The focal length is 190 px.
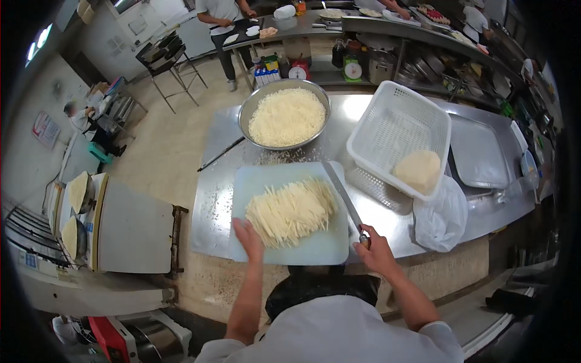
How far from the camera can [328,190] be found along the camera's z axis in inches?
22.92

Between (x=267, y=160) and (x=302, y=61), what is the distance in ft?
4.755

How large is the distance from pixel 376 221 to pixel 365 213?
49mm

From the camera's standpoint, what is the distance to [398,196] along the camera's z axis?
560mm

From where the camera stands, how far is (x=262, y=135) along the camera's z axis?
2.144 ft

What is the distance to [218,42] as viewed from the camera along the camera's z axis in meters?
1.523

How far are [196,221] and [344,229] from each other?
575 millimetres

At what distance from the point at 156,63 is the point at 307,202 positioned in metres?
2.251

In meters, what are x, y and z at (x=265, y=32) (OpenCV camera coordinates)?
(-0.152, -1.157, 1.165)

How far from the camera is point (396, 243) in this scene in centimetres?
50.0

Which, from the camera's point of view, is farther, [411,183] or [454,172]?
[454,172]

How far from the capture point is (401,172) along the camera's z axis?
0.507 m

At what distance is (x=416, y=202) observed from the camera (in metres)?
0.528

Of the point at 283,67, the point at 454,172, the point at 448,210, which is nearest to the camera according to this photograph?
the point at 448,210

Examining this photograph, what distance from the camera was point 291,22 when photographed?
1408 millimetres

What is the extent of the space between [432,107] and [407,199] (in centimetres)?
41.2

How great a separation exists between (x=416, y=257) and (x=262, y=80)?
86.33 inches

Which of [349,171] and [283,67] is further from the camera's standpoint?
[283,67]

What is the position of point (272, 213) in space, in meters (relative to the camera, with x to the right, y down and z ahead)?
(-0.033, 0.112, 0.545)

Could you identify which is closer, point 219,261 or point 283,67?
point 219,261

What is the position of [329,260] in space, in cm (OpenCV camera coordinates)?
(13.8, 25.7, 51.2)

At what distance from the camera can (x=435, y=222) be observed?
18.12 inches

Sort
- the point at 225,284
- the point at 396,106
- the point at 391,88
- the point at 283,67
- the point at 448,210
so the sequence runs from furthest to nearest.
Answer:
1. the point at 283,67
2. the point at 225,284
3. the point at 396,106
4. the point at 391,88
5. the point at 448,210
